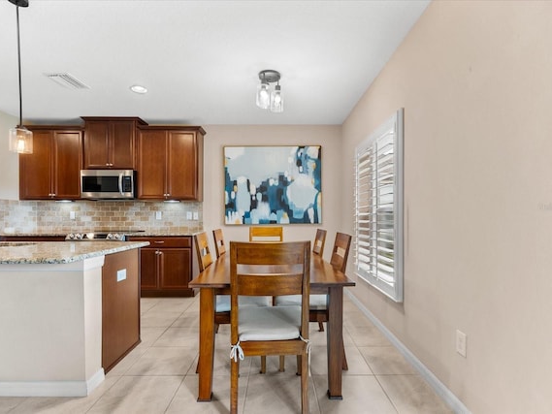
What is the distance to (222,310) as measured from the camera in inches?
81.3

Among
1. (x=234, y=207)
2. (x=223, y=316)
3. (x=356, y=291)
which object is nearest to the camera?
(x=223, y=316)

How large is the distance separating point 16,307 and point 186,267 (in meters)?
2.34

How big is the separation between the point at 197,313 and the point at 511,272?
3.09 meters

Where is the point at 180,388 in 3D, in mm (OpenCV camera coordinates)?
(-625, 1187, 2057)

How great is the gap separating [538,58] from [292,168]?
3.63m

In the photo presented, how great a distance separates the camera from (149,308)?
381 cm

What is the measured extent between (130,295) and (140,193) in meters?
2.19

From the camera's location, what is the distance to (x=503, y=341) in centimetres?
146

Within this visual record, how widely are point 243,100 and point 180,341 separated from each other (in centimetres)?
272

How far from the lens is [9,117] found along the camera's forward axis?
4.32 m

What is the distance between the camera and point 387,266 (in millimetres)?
2803

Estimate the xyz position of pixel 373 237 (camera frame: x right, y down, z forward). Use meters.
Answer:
(0.95, 0.29, 3.12)

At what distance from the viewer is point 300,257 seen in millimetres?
1657

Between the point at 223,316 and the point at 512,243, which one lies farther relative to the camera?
the point at 223,316

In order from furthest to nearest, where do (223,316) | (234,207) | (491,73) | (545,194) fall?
(234,207), (223,316), (491,73), (545,194)

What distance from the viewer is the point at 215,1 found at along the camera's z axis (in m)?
2.04

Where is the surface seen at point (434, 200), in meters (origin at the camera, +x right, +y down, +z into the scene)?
(1.02, -0.04, 2.08)

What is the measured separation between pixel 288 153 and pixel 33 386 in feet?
12.7

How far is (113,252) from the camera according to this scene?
2286 mm

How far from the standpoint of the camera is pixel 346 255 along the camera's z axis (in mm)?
2280

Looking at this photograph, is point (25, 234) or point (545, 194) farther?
point (25, 234)
